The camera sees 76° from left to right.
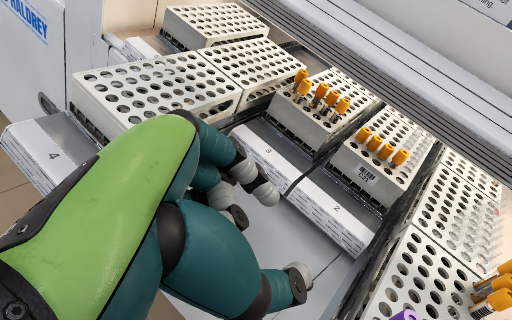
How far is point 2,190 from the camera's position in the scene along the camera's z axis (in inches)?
46.21

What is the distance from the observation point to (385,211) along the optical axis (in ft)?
1.62

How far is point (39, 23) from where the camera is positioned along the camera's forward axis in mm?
807

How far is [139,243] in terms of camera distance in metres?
0.08

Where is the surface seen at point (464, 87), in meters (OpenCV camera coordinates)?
(0.197, -0.069, 0.312)

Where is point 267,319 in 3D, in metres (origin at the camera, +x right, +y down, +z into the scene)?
(0.025, 0.342, 0.708)

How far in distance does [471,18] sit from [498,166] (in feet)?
0.45

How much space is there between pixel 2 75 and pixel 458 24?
1293 millimetres

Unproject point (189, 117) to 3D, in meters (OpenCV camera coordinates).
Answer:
(-0.028, -0.018, 0.141)

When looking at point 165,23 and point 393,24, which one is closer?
point 393,24

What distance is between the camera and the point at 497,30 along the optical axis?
28.7cm

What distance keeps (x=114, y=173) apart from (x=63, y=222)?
0.02m

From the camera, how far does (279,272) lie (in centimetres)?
14.7

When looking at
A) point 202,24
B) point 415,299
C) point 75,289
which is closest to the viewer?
point 75,289

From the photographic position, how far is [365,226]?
1.543 ft

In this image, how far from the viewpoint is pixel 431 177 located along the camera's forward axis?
522 mm

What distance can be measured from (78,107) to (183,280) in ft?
1.22

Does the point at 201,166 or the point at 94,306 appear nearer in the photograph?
the point at 94,306

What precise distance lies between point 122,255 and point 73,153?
350 mm

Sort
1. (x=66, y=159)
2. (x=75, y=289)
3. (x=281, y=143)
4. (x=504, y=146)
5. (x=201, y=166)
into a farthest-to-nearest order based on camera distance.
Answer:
(x=281, y=143), (x=66, y=159), (x=504, y=146), (x=201, y=166), (x=75, y=289)

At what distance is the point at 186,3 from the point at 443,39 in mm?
647

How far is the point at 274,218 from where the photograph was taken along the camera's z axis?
1.893 ft

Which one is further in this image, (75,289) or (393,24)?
(393,24)
